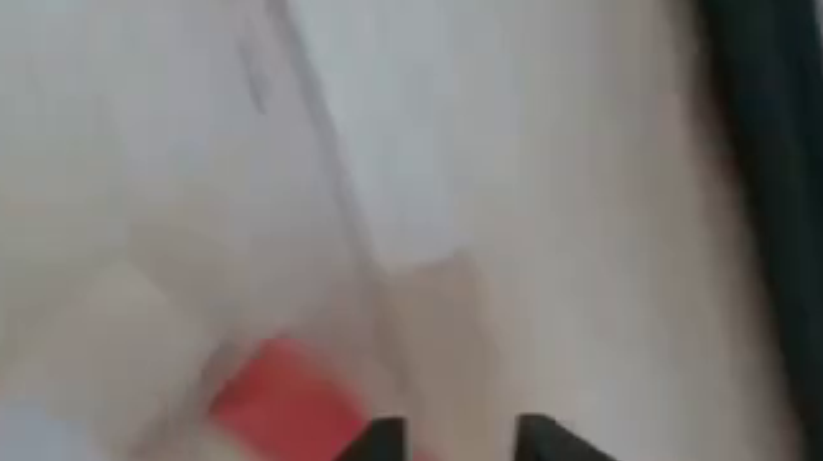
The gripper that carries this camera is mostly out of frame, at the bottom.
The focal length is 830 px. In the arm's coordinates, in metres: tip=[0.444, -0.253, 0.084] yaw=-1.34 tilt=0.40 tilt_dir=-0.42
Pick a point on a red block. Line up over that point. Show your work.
Red block: at (286, 411)
Where the gripper would land: (340, 377)
Gap right in the picture ≈ -0.012 m
Gap up in the picture ≈ -0.006 m
Picture right, in the arm's axes = (cos(yaw), sin(yaw)) = (cos(-1.34), sin(-1.34)) = (0.229, -0.973)
Picture up, in the arm's axes = (-sin(yaw), cos(yaw)) = (0.973, 0.229)
Move = gap right × picture right + gap up × picture up = -0.012 × (0.229, -0.973) + (-0.006) × (0.973, 0.229) = (-0.009, 0.010) m
New position = tip + move = (0.444, -0.253) + (-0.009, 0.010) = (0.435, -0.243) m
Distance to move = √((-0.009)² + 0.010²) = 0.013 m
Lined up before the move (within 0.02 m)? 0.013 < 0.02, so yes
